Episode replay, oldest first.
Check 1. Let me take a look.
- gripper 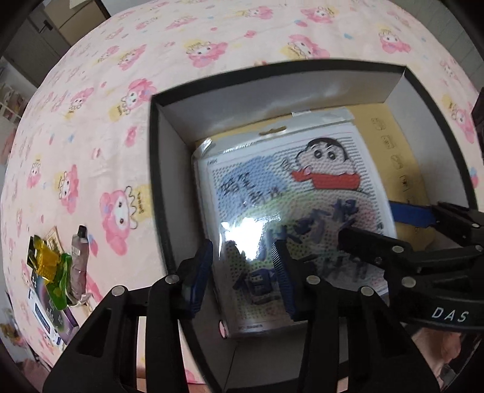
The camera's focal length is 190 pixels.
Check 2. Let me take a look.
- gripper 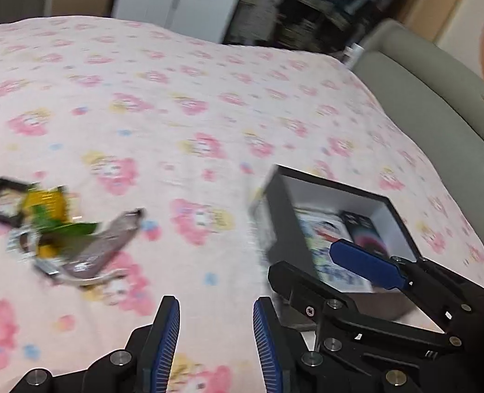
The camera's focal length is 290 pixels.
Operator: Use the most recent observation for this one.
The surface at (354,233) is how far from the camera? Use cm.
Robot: 53.4 centimeters
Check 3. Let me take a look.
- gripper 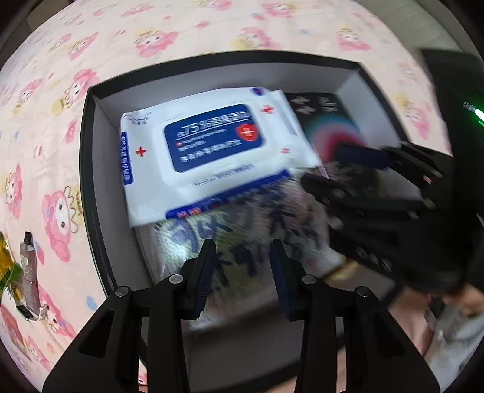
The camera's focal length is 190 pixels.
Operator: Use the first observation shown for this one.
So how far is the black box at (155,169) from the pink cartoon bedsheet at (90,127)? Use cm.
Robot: 27.9 centimeters
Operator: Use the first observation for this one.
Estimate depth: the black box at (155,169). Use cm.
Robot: 11.3 centimeters
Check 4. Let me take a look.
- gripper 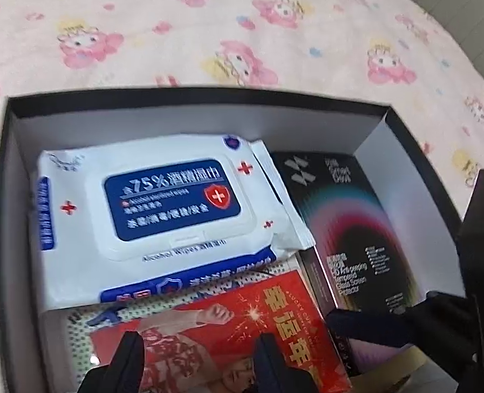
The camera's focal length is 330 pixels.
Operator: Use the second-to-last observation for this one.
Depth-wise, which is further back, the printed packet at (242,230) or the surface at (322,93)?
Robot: the surface at (322,93)
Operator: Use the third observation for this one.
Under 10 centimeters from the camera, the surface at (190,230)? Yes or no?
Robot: no
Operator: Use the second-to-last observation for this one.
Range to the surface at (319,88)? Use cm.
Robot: 19.6 centimeters
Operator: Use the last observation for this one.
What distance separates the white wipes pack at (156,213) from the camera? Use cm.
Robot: 18.1 centimeters
